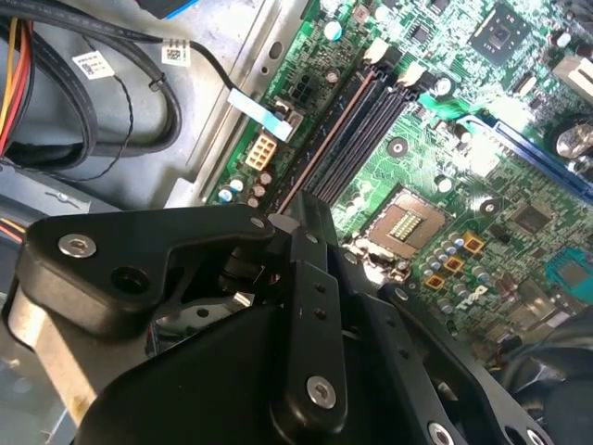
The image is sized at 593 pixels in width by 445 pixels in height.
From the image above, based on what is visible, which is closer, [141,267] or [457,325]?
[141,267]

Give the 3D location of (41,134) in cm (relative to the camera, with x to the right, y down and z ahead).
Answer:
(-15.2, -5.2, 21.6)

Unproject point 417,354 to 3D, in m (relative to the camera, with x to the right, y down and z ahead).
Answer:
(0.028, 0.030, 0.083)

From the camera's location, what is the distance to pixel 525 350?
0.23m

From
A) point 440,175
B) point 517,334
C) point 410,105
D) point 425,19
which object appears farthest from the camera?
point 517,334

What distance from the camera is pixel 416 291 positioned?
0.26 meters

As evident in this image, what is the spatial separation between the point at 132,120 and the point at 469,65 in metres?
0.19

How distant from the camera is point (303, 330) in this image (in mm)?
74

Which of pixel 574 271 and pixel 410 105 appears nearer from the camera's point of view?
pixel 410 105

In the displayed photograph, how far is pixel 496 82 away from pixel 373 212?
9.7 centimetres

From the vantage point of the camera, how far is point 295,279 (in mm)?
92

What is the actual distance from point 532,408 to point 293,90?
0.23 metres

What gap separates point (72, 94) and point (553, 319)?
30.6 centimetres

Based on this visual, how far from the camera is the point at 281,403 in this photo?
5.9 centimetres

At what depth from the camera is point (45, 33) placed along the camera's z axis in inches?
7.39

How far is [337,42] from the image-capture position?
181 millimetres

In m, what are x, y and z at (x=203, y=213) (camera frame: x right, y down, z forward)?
(-0.026, -0.002, 0.102)

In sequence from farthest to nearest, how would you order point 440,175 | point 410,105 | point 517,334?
point 517,334 > point 440,175 > point 410,105

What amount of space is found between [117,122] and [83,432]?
0.671ft

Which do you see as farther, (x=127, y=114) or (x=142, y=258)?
(x=127, y=114)

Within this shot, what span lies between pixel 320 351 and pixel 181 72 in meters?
0.18

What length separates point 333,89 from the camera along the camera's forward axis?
0.629 ft

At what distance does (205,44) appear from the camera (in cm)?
19.6
